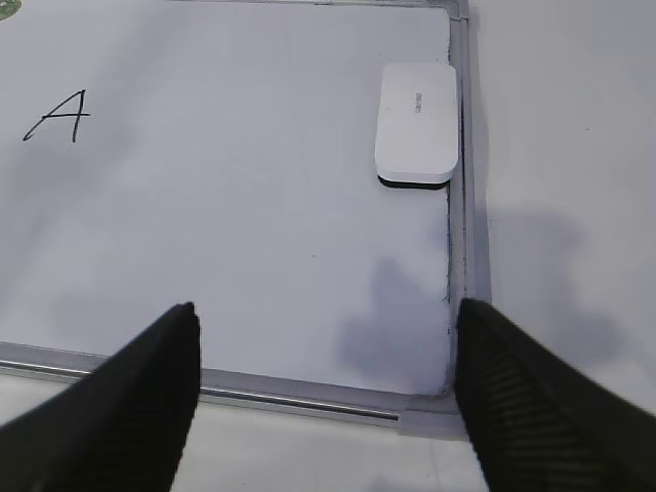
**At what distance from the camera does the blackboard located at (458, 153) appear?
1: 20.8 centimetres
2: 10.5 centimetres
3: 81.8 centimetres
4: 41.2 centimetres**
4

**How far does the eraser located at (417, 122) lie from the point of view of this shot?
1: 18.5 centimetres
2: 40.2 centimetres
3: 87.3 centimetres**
2

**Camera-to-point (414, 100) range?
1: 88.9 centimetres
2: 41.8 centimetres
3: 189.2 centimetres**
2

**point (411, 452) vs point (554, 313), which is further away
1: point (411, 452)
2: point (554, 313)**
2

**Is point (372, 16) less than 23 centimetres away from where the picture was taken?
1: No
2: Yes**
1

